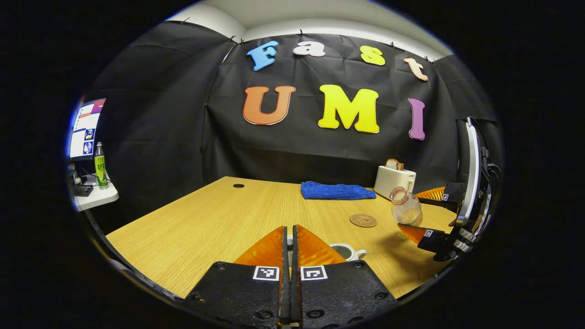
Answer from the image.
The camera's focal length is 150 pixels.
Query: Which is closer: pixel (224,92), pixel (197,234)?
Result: pixel (197,234)
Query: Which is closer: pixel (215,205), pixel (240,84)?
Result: pixel (215,205)
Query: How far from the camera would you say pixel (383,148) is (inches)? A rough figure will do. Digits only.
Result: 26
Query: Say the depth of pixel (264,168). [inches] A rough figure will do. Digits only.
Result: 29
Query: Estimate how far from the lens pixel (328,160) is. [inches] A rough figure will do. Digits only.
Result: 28
